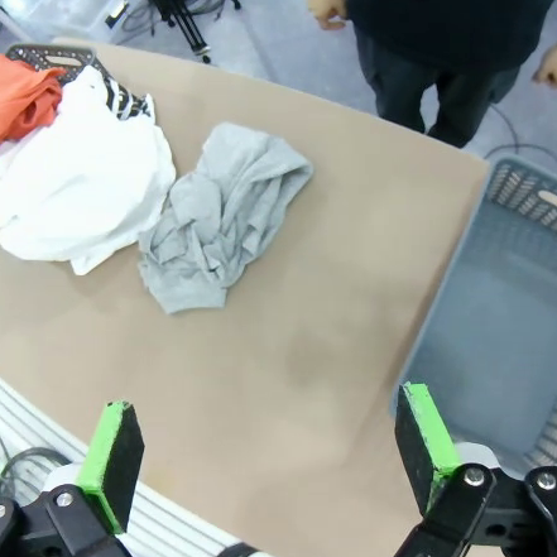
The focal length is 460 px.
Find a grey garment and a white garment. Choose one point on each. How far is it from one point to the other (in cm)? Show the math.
Grey garment: pixel (225, 211), depth ≈ 55.7 cm
White garment: pixel (73, 192), depth ≈ 51.6 cm
Offset across the image ≈ 18.8 cm
Depth offset = 55.7 − 51.6 = 4.1 cm
Total distance = √(offset across the image² + depth offset²) = √(18.8² + 4.1²) = 19.2 cm
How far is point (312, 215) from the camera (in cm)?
59.1
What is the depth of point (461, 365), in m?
0.534
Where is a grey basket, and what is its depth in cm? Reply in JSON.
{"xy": [519, 351], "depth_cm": 52.3}
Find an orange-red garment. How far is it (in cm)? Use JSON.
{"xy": [0, 99], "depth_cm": 48.7}
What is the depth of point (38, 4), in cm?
170.0
